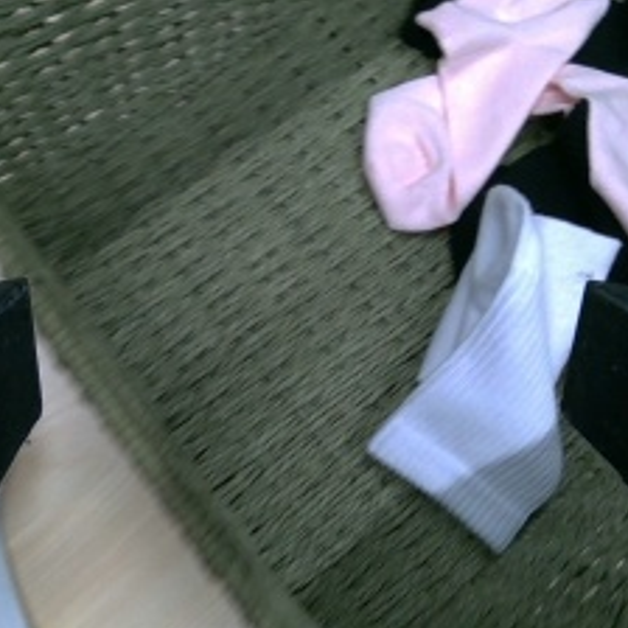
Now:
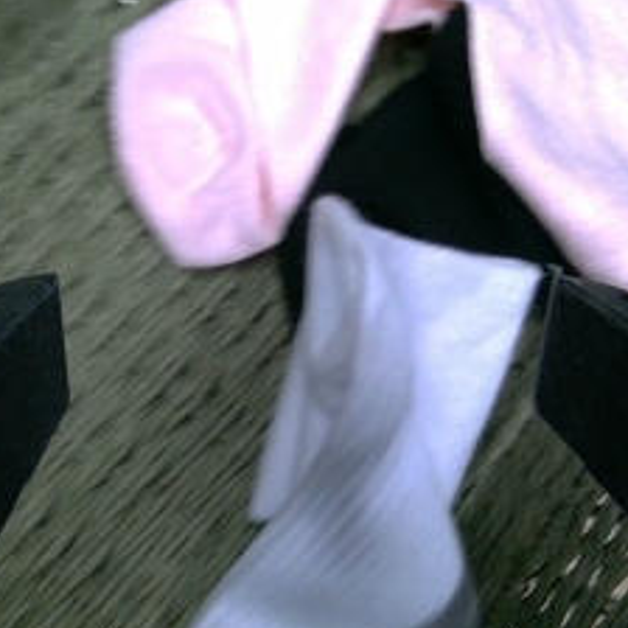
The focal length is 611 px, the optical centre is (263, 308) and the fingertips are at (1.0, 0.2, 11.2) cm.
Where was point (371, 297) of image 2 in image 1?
[524, 232]
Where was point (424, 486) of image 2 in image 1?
[540, 350]
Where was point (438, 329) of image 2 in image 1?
[556, 268]
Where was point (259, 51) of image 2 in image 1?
[455, 115]
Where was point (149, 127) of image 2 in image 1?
[386, 146]
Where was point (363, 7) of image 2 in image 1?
[523, 96]
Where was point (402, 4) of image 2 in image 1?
[545, 100]
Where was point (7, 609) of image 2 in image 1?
[252, 413]
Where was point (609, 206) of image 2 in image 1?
out of view
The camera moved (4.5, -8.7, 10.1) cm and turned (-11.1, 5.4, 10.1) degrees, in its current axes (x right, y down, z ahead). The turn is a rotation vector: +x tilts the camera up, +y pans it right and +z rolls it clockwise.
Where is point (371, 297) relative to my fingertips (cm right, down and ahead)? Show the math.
Match in image 1: (524, 232)
Lens distortion: small
Without the rotation = (524, 232) rotated by (11.1, -5.4, -10.1) degrees = (442, 71)
Disparity in y = 71 - 297 = -226 px
Pixels from centre = 71 - 308 = -237 px
Depth = (focal length * move down - pixels from centre * move ahead) / disparity = (611 * (-8.7) - (-237) * 10.1) / (-226) = (-5315.7 - (-2393.7)) / (-226) = -2922 / (-226) = 12.9 cm
Right of the camera = (x - centre x) * depth / focal length = (371 - 263) * 12.9 / 611 = 2.3 cm
Down from the camera = (y - centre y) * depth / focal length = (297 - 308) * 12.9 / 611 = -0.2 cm
Offset = (right, down, depth) - fingertips = (2.3, -0.2, 12.9) - (1.0, 0.2, 11.2) = (1.3, -0.4, 1.7) cm
If I closed now, would that point be between the fingertips? no
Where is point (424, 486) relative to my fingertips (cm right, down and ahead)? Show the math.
Match in image 1: (540, 350)
Lens distortion: small
Without the rotation = (540, 350) rotated by (11.1, -5.4, -10.1) degrees = (469, 189)
Disparity in y = 189 - 486 = -297 px
Pixels from centre = 189 - 308 = -119 px
Depth = (focal length * move down - pixels from centre * move ahead) / disparity = (611 * (-8.7) - (-119) * 10.1) / (-297) = (-5315.7 - (-1201.9)) / (-297) = -4113.8 / (-297) = 13.9 cm
Right of the camera = (x - centre x) * depth / focal length = (424 - 263) * 13.9 / 611 = 3.7 cm
Down from the camera = (y - centre y) * depth / focal length = (486 - 308) * 13.9 / 611 = 4.0 cm
Offset = (right, down, depth) - fingertips = (3.7, 4.0, 13.9) - (1.0, 0.2, 11.2) = (2.7, 3.8, 2.7) cm
If I closed now, would that point be between the fingertips? no
